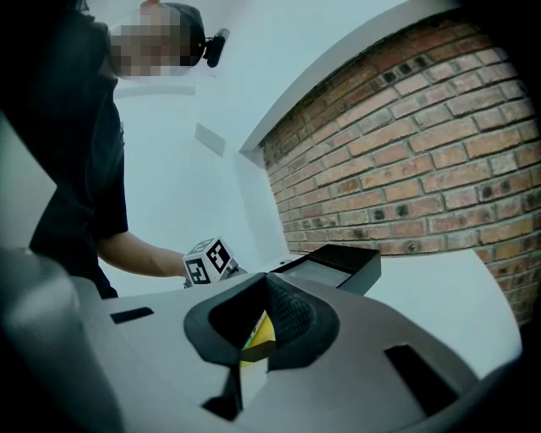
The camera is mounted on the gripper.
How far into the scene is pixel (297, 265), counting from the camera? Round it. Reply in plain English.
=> From the lens, pixel (297, 265) is about 40 cm away.
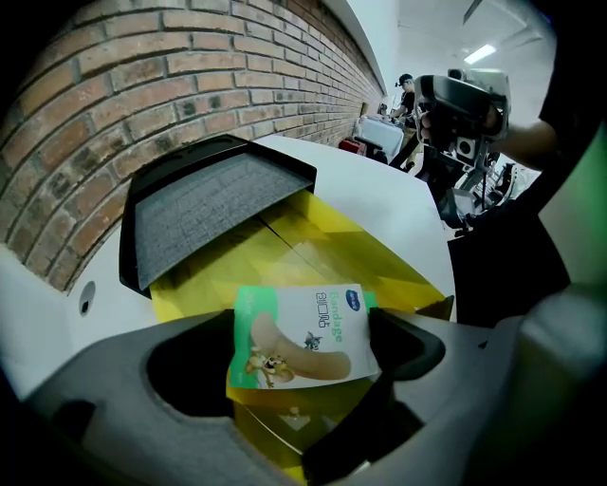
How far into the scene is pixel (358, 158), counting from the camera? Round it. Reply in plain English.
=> From the lens, pixel (358, 158) is about 40 cm away.
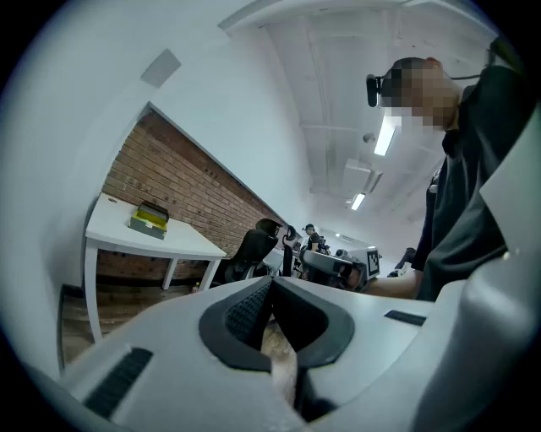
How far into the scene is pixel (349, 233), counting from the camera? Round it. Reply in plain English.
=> From the lens, pixel (349, 233) is about 450 cm away.
